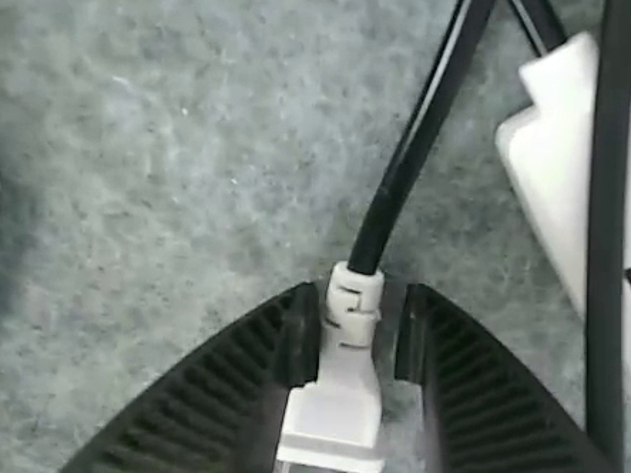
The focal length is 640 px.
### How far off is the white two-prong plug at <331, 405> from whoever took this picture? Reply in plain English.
Close to 122 mm.

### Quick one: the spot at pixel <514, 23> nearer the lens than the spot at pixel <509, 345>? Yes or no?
Yes

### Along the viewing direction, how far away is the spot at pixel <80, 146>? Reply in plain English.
119 mm or so.

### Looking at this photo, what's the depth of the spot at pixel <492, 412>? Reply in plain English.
It's roughly 93 mm from the lens.

